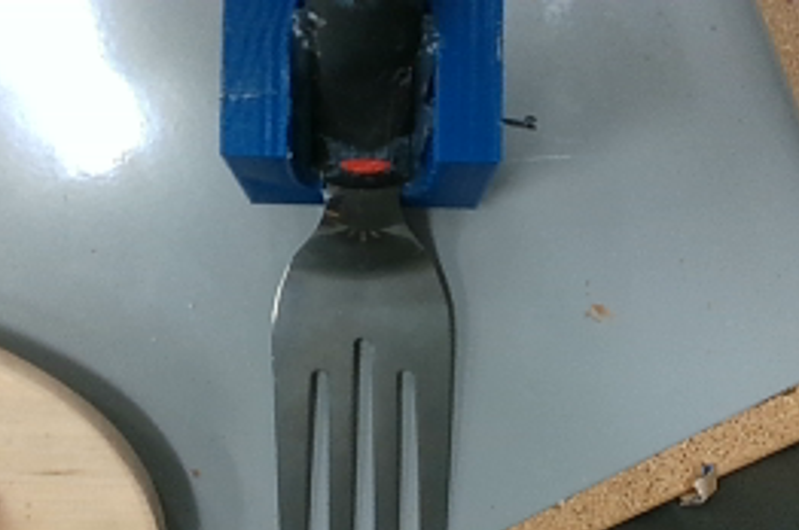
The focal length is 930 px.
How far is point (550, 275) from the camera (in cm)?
22.3
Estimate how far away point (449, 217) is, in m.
0.219
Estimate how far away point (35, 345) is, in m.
0.220
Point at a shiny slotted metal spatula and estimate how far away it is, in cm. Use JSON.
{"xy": [364, 315], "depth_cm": 21.8}
